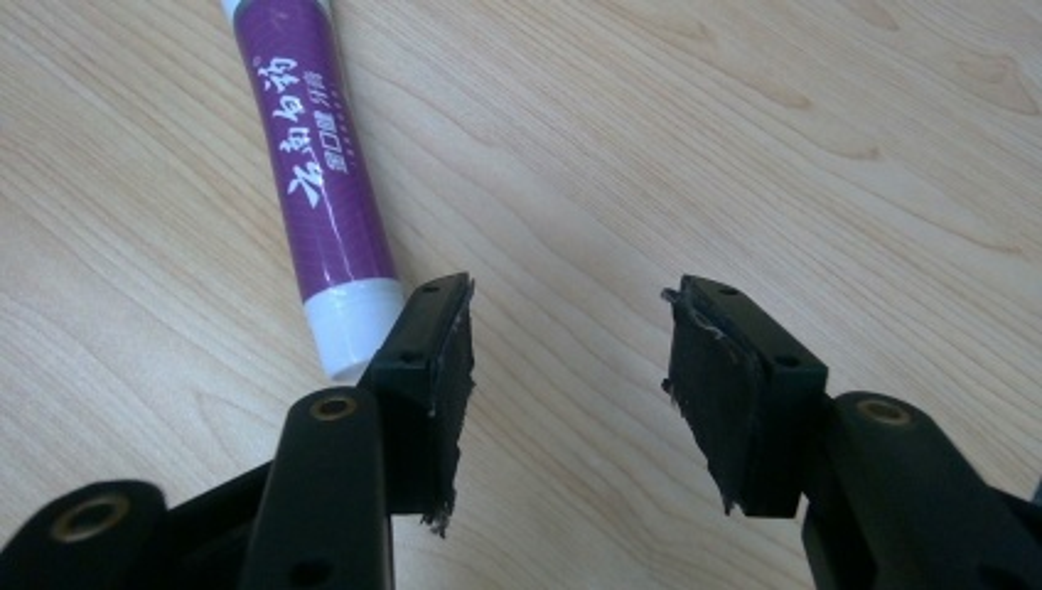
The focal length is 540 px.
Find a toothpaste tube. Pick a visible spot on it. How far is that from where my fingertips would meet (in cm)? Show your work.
Where the fingertips would meet: at (562, 325), depth ≈ 11.2 cm
Toothpaste tube: at (352, 298), depth ≈ 15.0 cm
Ahead = object depth - fingertip depth = 15.0 - 11.2 = 3.8 cm
Right of the fingertips ≈ -5.6 cm
Down from the fingertips ≈ -0.5 cm
Total distance = sqrt(ahead^2 + right^2 + down^2) = sqrt(3.8^2 + (-5.6)^2 + (-0.5)^2) = 6.8 cm
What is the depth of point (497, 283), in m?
0.186
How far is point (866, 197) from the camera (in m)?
0.207
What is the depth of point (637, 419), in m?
0.181
